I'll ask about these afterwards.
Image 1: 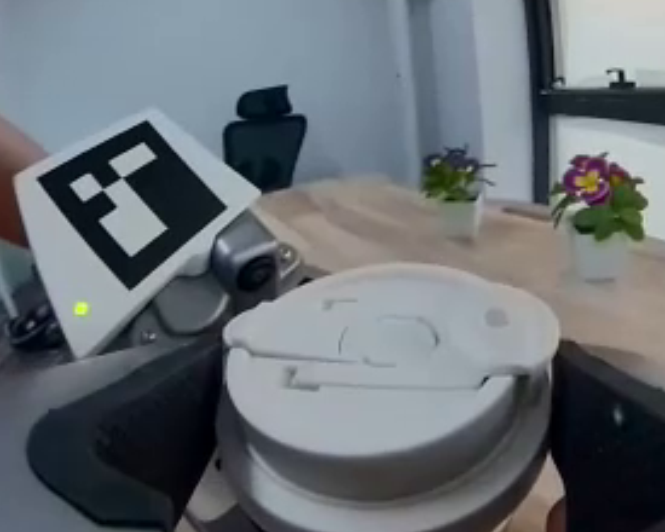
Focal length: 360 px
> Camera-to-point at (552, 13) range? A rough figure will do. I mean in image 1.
1.1 m
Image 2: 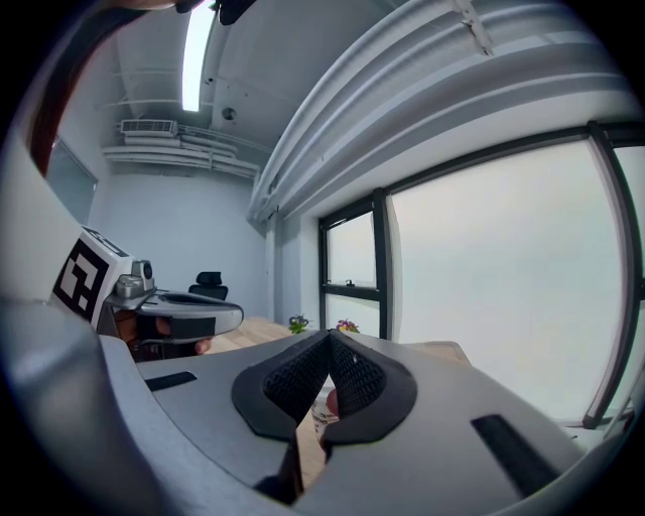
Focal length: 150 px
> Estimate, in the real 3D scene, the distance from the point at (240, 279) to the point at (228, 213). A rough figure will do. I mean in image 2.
1.1 m
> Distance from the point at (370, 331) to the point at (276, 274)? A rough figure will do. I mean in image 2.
1.6 m
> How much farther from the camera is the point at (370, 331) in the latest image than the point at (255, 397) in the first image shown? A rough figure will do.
1.2 m
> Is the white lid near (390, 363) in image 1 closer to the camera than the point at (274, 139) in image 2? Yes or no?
Yes
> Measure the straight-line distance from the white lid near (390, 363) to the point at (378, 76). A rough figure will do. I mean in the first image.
2.6 m
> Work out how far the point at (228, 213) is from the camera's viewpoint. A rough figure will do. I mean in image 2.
2.2 m
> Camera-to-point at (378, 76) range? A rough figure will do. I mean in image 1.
2.3 m
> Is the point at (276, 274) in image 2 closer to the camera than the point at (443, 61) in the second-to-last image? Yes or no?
No
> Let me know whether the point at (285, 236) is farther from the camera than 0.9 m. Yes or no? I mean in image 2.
Yes
